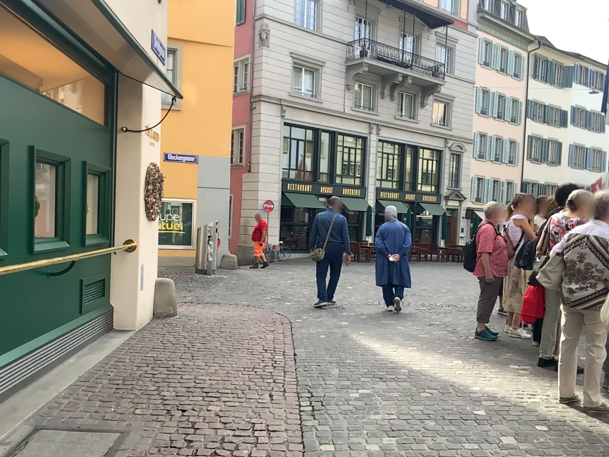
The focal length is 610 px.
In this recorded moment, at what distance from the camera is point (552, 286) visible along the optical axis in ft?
15.3

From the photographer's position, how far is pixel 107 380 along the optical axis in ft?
15.5

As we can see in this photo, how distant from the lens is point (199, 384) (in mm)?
4737

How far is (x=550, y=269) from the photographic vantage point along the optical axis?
4.59 m

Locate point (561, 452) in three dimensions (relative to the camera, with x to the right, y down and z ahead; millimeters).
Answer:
(1466, 1280, 3465)

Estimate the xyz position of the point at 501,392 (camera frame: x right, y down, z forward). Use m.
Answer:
(1.49, 1.25, 4.62)

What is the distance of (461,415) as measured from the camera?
13.5 ft

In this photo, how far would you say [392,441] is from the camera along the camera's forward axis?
12.0ft

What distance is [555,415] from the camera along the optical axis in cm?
409

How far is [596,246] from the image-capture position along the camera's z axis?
4.26m

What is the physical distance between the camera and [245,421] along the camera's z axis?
3.97 meters

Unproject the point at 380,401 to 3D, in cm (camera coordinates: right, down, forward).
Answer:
(56, 126, 444)
